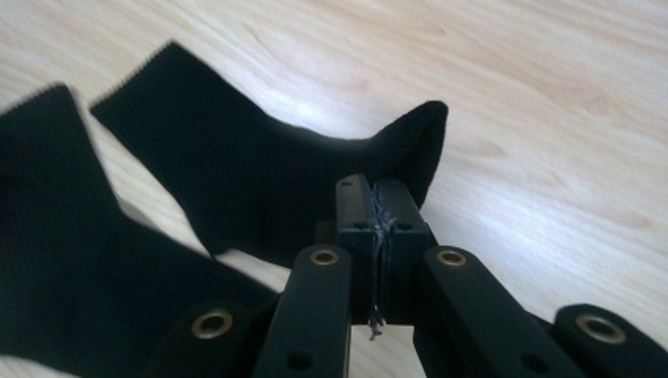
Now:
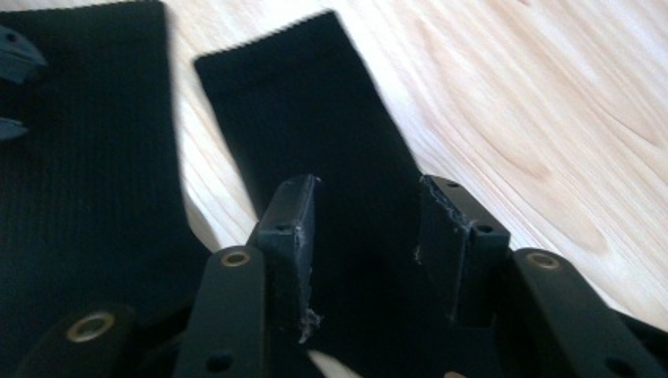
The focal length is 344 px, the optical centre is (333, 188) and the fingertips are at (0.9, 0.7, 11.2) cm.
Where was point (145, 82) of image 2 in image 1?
[69, 138]
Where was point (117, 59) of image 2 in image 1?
[46, 131]
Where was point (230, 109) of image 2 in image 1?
[126, 130]
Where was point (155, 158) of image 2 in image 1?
[89, 181]
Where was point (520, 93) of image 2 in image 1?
[331, 39]
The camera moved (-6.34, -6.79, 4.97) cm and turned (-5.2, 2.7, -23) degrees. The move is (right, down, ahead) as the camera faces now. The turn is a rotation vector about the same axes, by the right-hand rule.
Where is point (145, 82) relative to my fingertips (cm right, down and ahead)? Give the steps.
In image 1: (69, 138)
Lens distortion: small
Without the rotation = (69, 138) rotated by (5.2, -2.7, 23) degrees = (84, -7)
Shift in y = -7 - 82 = -89 px
Pixels from centre = -7 - 188 = -195 px
Depth = (focal length × move down - pixels from centre × move ahead) / shift = (344 × (-6.79) - (-195) × 4.97) / (-89) = (-2335.76 - (-969.15)) / (-89) = -1366.61 / (-89) = 15.4 cm
Right of the camera = (x - centre x) × depth / focal length = (145 - 333) × 15.4 / 344 = -8.4 cm
Down from the camera = (y - centre y) × depth / focal length = (82 - 188) × 15.4 / 344 = -4.7 cm
Offset = (right, down, depth) - fingertips = (-8.4, -4.7, 15.4) - (0.9, 0.7, 11.2) = (-9.3, -5.4, 4.2) cm
Would closing now pinch that exact spot? no
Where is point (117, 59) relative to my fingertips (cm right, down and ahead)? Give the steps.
In image 1: (46, 131)
Lens distortion: small
Without the rotation = (46, 131) rotated by (5.2, -2.7, 23) degrees = (63, -24)
Shift in y = -24 - 59 = -83 px
Pixels from centre = -24 - 188 = -212 px
Depth = (focal length × move down - pixels from centre × move ahead) / shift = (344 × (-6.79) - (-212) × 4.97) / (-83) = (-2335.76 - (-1053.64)) / (-83) = -1282.12 / (-83) = 15.4 cm
Right of the camera ≈ -9.8 cm
Down from the camera ≈ -5.9 cm
Offset = (right, down, depth) - fingertips = (-9.8, -5.9, 15.4) - (0.9, 0.7, 11.2) = (-10.7, -6.6, 4.2) cm
Would closing now pinch that exact spot? no
